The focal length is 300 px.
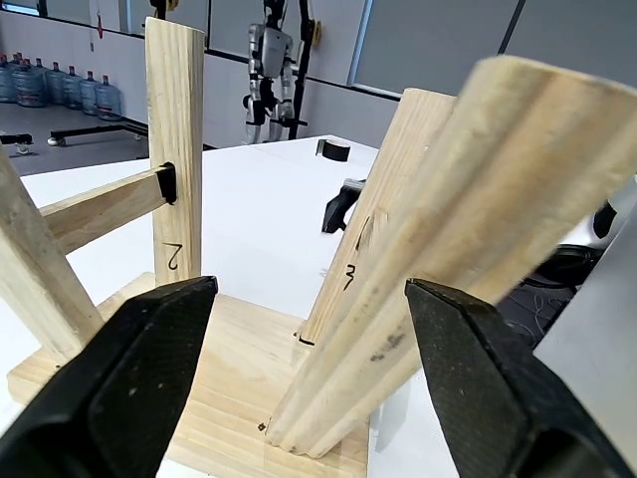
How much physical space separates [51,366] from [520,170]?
288 millimetres

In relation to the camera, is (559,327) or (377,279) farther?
(559,327)

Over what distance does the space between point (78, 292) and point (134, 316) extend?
0.12m

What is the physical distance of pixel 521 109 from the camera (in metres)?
0.07

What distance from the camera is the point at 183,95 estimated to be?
173 mm

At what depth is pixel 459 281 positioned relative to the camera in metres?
0.10

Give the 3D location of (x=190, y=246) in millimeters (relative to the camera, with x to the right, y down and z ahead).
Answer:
(-98, -11, 232)

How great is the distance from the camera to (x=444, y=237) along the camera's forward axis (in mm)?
97

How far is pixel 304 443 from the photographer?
181 millimetres

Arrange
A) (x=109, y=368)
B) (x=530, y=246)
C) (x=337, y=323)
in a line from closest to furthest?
(x=109, y=368) → (x=530, y=246) → (x=337, y=323)

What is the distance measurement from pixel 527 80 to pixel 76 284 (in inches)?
7.78

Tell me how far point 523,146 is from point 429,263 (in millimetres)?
41

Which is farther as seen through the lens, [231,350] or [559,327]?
[231,350]

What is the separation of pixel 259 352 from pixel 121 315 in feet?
0.65

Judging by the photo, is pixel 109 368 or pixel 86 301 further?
pixel 86 301

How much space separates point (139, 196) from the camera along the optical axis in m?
0.18

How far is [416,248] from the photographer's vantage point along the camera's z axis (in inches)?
3.93

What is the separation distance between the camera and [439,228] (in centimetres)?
9.6

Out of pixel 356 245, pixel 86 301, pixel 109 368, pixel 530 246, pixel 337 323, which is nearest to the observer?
pixel 109 368

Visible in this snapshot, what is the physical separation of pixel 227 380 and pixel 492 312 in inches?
8.02

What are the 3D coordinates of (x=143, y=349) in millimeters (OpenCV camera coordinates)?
(-35, 17, 60)

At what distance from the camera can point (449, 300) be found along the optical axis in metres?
0.07

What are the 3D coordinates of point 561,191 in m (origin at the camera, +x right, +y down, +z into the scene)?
(0.066, -0.019, 0.082)
